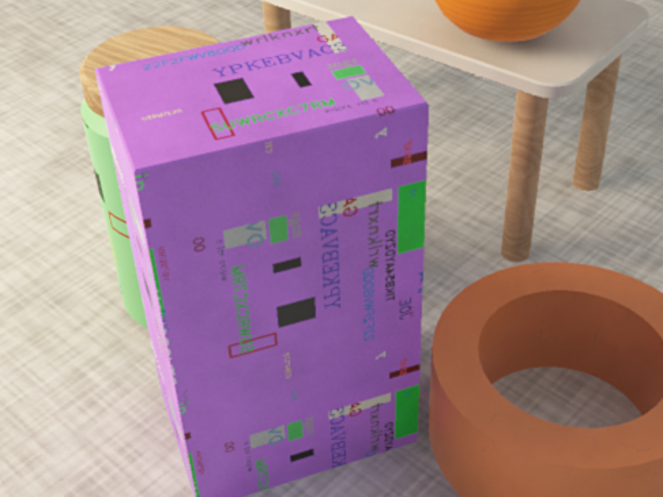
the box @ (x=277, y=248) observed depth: 13.3 inches.
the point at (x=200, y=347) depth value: 13.9 inches.
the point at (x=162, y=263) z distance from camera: 12.7 inches.
